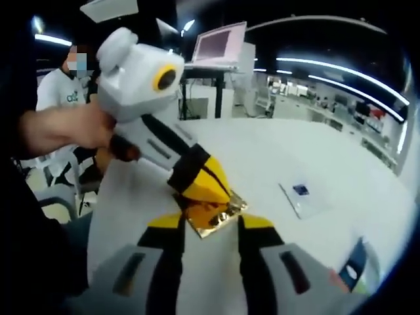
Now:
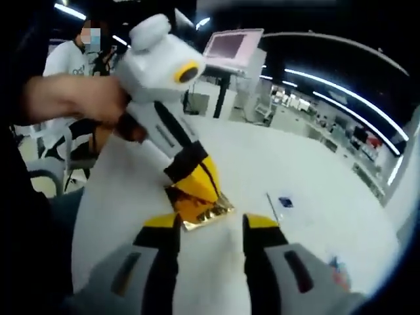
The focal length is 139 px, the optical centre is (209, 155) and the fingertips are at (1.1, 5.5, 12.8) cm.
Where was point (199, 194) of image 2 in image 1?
[209, 198]
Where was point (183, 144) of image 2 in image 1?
[180, 152]
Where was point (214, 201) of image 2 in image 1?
[226, 201]
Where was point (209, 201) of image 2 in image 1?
[220, 202]
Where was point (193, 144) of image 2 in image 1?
[191, 148]
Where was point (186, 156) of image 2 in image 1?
[186, 164]
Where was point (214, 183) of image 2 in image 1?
[222, 184]
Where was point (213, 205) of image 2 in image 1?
[226, 205]
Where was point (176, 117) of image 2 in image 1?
[169, 126]
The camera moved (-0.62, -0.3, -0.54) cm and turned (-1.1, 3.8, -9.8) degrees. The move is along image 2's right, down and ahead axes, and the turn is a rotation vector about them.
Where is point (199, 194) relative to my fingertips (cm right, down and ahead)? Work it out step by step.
Same point in image 1: (209, 198)
Lens distortion: small
With the camera's turn undone = (209, 198) rotated by (1.1, -3.8, 9.8) degrees = (193, 194)
Disparity in x = 193 − 199 = -6 px, too small to triangulate
Depth by eye ≈ 13.9 cm
Right of the camera = (x − centre x) × depth / focal length = (199 − 209) × 13.9 / 139 = -1.0 cm
Down from the camera = (y − centre y) × depth / focal length = (194 − 155) × 13.9 / 139 = 3.9 cm
From the fingertips = (right, down, depth) − fingertips = (-1.0, 3.9, 13.9) − (1.1, 5.5, 12.8) = (-2.1, -1.6, 1.1) cm
Between the fingers? maybe
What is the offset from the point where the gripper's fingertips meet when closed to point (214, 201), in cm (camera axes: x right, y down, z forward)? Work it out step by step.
Same point in image 1: (226, 201)
Lens distortion: small
With the camera's turn undone = (226, 201) rotated by (1.1, -3.8, 9.8) degrees = (209, 199)
Disparity in x = 209 − 214 = -5 px, too small to triangulate
Depth by eye ≈ 14.8 cm
Right of the camera = (x − centre x) × depth / focal length = (214 − 209) × 14.8 / 139 = 0.5 cm
Down from the camera = (y − centre y) × depth / focal length = (201 − 155) × 14.8 / 139 = 4.9 cm
From the fingertips = (right, down, depth) − fingertips = (0.5, 4.9, 14.8) − (1.1, 5.5, 12.8) = (-0.6, -0.6, 2.0) cm
Between the fingers? no
